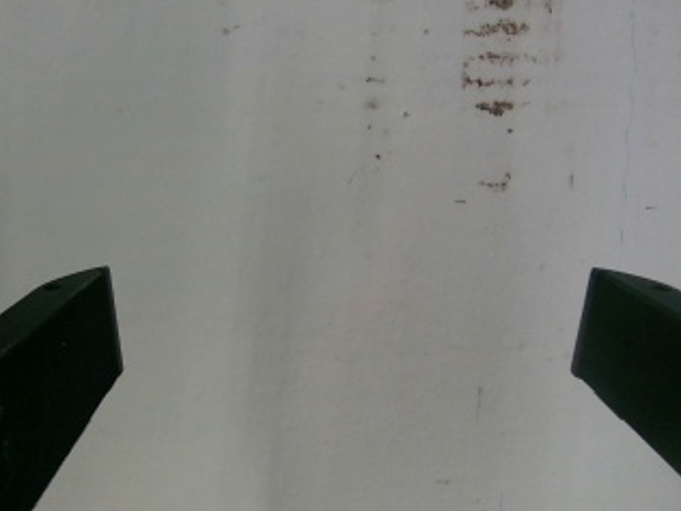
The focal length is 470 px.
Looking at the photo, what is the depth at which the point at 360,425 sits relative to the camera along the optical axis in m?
0.21

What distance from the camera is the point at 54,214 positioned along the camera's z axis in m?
0.19

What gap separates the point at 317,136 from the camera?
20.0cm

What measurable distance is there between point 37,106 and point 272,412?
163mm

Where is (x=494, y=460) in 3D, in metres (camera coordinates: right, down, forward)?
(0.069, 0.093, 0.218)

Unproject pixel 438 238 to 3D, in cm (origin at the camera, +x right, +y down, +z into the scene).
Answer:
(4.2, -0.8, 20.9)

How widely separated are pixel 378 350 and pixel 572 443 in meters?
0.10

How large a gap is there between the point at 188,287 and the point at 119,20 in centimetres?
11.5

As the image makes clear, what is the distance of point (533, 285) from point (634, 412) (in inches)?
5.33

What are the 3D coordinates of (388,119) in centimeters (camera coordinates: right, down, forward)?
(2.0, -5.8, 20.4)

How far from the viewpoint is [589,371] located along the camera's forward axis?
0.318 ft

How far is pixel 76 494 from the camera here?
0.19 meters

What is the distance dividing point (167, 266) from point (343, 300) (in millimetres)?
77

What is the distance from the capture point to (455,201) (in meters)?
0.21

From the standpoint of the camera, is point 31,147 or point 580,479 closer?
point 31,147

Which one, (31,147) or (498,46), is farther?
(498,46)

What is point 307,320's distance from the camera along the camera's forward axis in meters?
0.20

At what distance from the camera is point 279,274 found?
20.1 centimetres

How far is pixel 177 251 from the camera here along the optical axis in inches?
7.66

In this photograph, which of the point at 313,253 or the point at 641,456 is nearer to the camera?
the point at 313,253

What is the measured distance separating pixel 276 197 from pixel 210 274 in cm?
4.4
